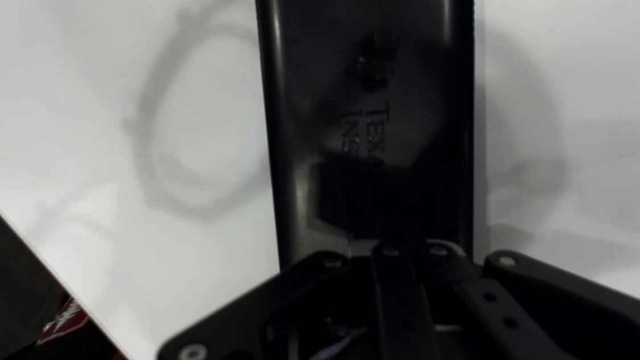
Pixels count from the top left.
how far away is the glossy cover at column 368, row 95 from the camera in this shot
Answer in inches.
6.1
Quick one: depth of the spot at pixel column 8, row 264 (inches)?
44.2
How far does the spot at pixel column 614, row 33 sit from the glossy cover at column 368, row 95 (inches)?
3.7
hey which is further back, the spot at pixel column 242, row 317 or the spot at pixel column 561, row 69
spot at pixel column 561, row 69
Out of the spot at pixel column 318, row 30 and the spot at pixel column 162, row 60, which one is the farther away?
spot at pixel column 162, row 60
